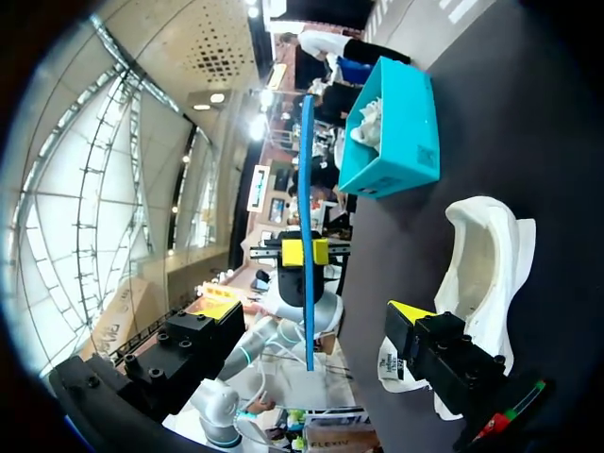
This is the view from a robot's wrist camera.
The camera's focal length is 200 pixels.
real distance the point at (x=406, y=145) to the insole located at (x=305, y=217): 29 cm.
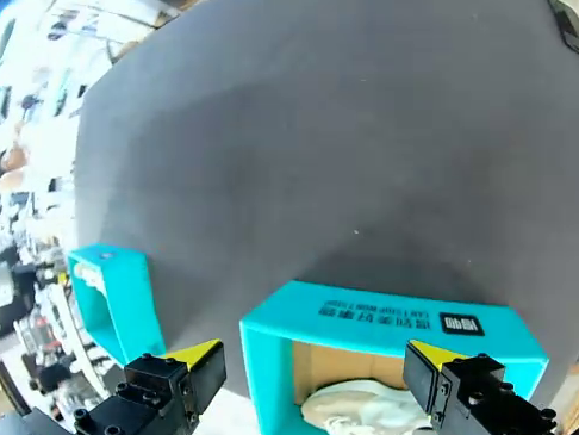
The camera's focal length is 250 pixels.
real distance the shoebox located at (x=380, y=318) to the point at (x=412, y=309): 6 cm.
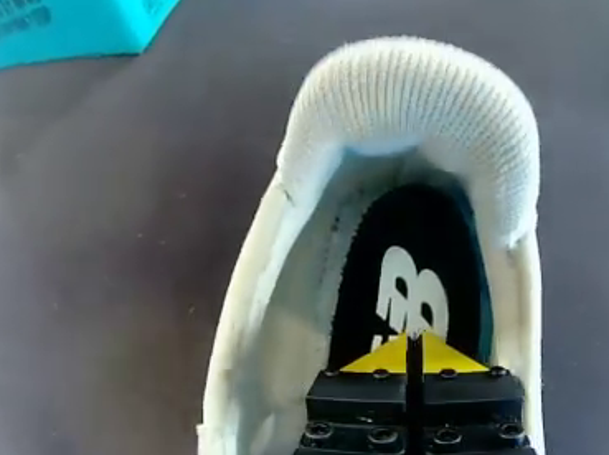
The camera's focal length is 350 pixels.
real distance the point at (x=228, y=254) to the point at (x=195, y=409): 8 cm.
